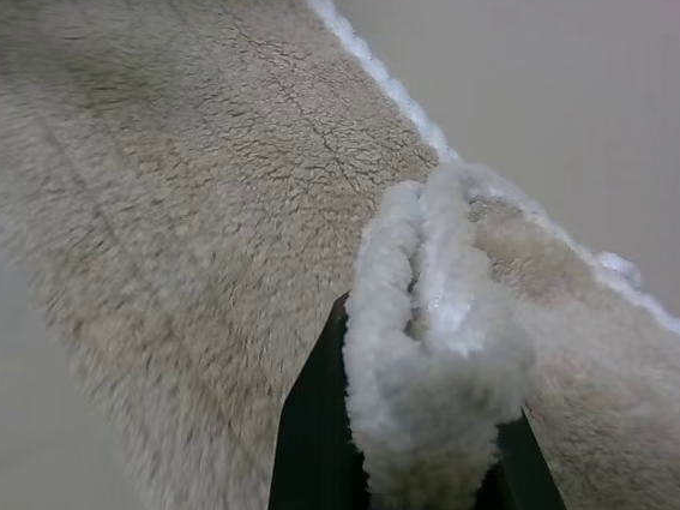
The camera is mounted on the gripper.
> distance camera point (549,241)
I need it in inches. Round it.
4
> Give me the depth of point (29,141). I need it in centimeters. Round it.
10
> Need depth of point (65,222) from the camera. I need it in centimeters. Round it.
9
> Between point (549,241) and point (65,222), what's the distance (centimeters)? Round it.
11
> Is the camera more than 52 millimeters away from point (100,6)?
yes
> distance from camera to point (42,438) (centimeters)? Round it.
8
